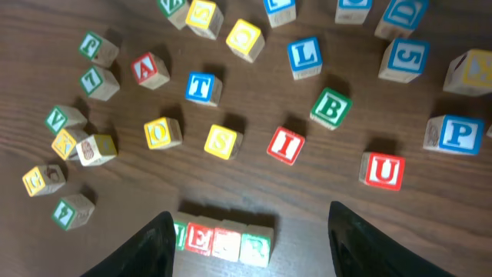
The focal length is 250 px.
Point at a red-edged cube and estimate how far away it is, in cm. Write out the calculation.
Location: (287, 141)
Edge pixels: (272, 138), (299, 152)
Span in the image = sqrt((299 - 272)**2 + (152 - 138)**2) = 30 px
Physical span ~ 3.0 cm
Distance = focal length * physical span / span in the image = 250 * 3.0 / 30 = 25.0 cm
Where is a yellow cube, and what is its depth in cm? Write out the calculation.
Location: (224, 139)
Edge pixels: (218, 156), (228, 129)
Span in the image = sqrt((228 - 218)**2 + (156 - 129)**2) = 29 px
Physical span ~ 3.1 cm
Distance = focal length * physical span / span in the image = 250 * 3.1 / 29 = 26.7 cm
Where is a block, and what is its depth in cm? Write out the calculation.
Location: (453, 131)
Edge pixels: (451, 153), (457, 116)
Span in the image = sqrt((457 - 451)**2 + (153 - 116)**2) = 37 px
Physical span ~ 3.3 cm
Distance = focal length * physical span / span in the image = 250 * 3.3 / 37 = 22.3 cm
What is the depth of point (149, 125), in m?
0.288
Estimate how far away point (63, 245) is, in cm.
34.6
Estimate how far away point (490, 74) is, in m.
0.212
